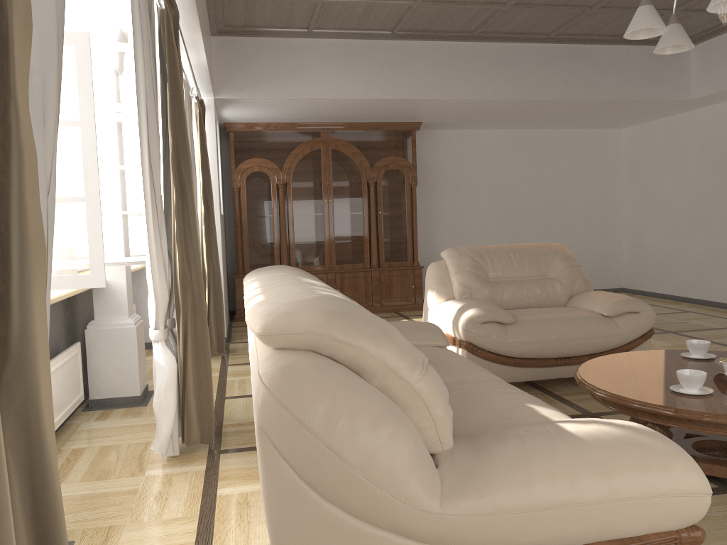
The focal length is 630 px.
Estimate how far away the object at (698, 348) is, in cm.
299.2
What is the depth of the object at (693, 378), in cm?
241.7
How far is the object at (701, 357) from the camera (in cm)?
299.5
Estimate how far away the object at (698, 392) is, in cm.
241.7
